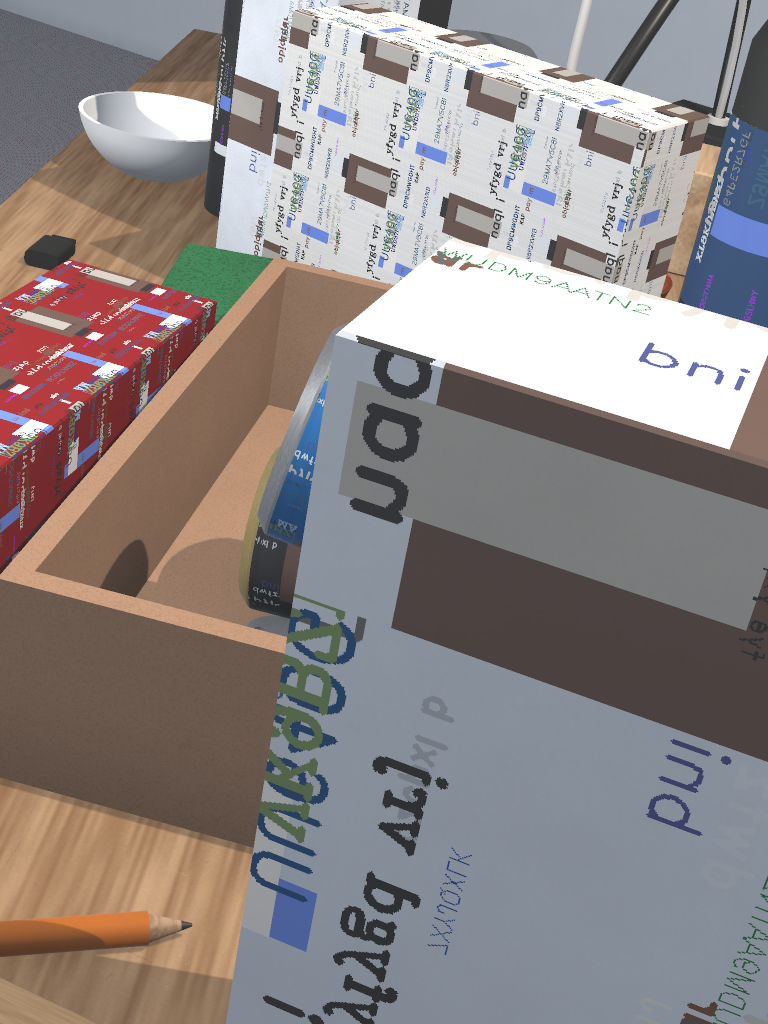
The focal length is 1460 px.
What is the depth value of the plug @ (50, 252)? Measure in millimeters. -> 817 millimeters
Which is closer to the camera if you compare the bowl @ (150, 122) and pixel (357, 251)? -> Pixel (357, 251)
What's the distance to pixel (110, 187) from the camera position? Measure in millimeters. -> 954 millimeters
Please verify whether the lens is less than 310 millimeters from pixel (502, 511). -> Yes
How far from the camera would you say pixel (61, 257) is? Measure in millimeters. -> 820 millimeters
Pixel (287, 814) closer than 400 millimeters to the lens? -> Yes
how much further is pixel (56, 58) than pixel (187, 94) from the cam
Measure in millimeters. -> 3421 millimeters
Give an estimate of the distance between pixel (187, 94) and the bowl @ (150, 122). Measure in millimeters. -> 162 millimeters
